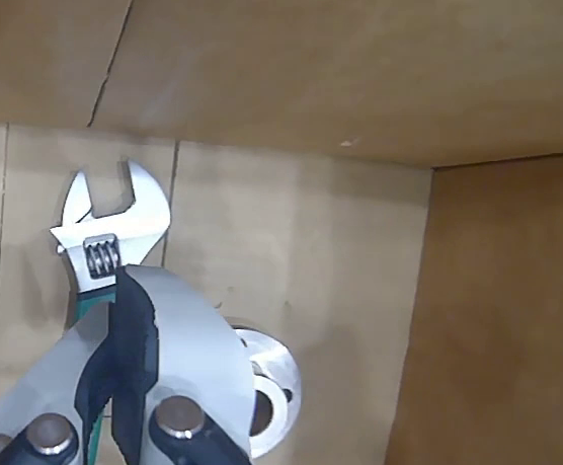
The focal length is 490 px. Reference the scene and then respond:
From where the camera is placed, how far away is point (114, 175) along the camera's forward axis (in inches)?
7.12

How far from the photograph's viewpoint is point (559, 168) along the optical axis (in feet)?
0.631

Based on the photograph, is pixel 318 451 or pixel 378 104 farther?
pixel 318 451

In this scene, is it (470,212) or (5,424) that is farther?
(470,212)

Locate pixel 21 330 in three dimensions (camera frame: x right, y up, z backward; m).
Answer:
(-0.097, -0.036, -0.164)

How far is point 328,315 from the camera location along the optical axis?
0.220 m

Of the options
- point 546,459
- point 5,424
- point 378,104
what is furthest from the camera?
point 546,459

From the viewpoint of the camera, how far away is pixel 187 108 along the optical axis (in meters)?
0.146

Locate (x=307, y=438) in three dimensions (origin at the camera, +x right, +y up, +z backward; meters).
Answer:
(0.013, -0.091, -0.217)

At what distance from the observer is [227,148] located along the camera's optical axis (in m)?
0.198

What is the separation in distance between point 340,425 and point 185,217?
0.118m

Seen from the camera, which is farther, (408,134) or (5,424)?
(408,134)

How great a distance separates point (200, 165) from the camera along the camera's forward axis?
194 millimetres

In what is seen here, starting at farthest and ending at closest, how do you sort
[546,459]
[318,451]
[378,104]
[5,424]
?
[318,451] → [546,459] → [378,104] → [5,424]

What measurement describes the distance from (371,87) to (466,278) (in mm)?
115

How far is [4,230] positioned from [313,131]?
0.374 feet

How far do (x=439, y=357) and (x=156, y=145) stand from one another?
146 mm

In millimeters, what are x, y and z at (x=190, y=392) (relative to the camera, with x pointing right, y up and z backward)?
(-15, -28, -82)

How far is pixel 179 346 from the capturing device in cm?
9.1

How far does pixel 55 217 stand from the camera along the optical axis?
17.0cm

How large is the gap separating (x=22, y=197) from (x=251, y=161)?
0.090 metres

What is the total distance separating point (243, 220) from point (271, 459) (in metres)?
0.105

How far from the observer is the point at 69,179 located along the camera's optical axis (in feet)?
0.567
